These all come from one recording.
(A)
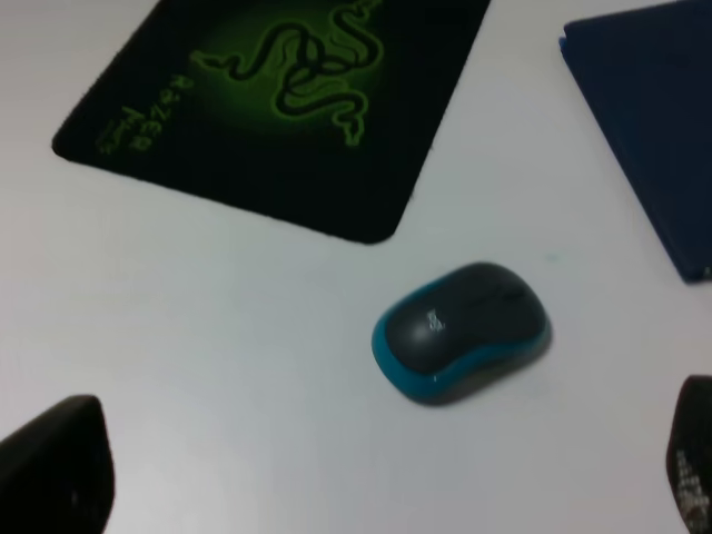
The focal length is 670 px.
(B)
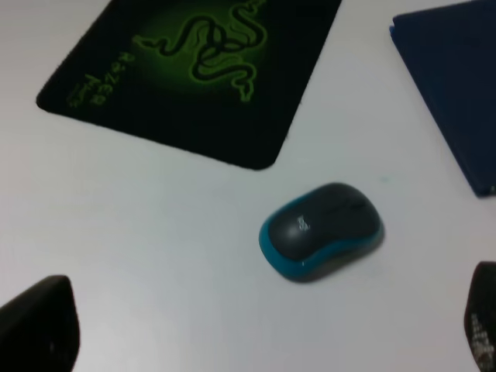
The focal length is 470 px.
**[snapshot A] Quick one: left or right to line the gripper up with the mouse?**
right

